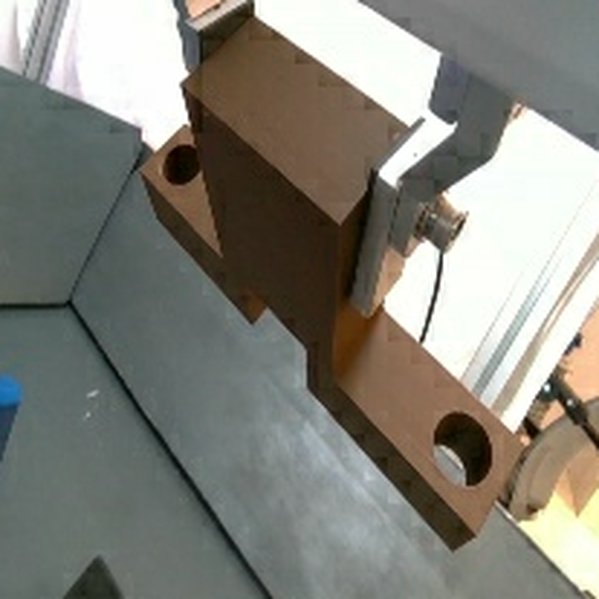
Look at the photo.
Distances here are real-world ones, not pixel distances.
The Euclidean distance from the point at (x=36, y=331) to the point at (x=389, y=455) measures 438 millimetres.
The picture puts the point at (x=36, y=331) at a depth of 481 millimetres.
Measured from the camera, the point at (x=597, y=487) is 2309 millimetres away.
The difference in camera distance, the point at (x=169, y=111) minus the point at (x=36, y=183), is 207 millimetres.
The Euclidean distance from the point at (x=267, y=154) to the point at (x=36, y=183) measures 484 millimetres.
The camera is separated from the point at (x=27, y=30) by 871 millimetres.
